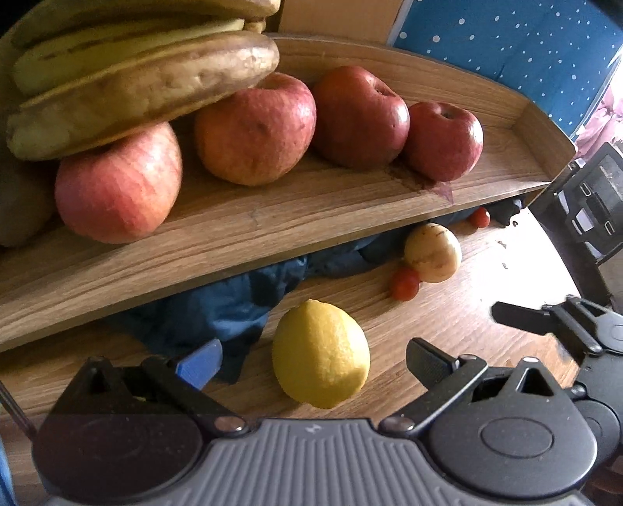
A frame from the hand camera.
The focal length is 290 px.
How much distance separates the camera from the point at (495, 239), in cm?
29.6 cm.

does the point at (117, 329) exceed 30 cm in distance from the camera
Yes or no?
No.

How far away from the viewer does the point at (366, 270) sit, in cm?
22.7 cm.

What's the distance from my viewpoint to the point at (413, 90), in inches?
8.1 in.

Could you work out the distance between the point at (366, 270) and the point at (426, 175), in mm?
88 mm.

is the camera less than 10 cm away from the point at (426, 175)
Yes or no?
No.

